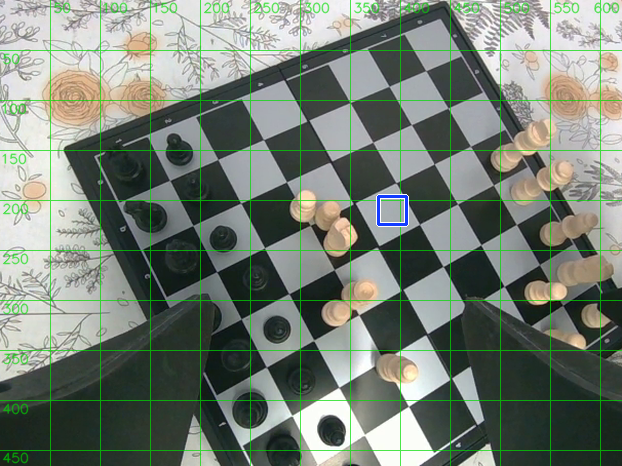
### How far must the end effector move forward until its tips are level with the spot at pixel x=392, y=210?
About 124 mm.

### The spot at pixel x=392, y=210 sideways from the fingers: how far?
Right: 32 mm.

